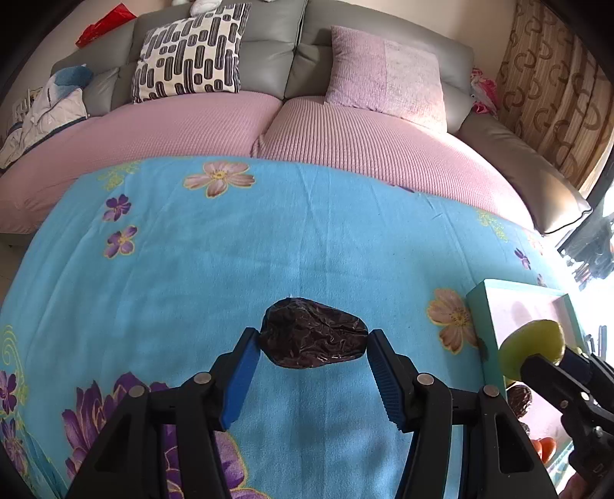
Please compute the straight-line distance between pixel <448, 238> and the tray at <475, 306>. 4.1 in
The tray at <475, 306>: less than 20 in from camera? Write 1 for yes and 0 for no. 1
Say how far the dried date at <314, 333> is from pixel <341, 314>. 0.8 in
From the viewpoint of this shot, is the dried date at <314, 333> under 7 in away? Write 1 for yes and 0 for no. 1
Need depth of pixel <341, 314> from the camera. 4.7 in
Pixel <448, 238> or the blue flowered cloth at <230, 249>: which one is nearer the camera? The blue flowered cloth at <230, 249>
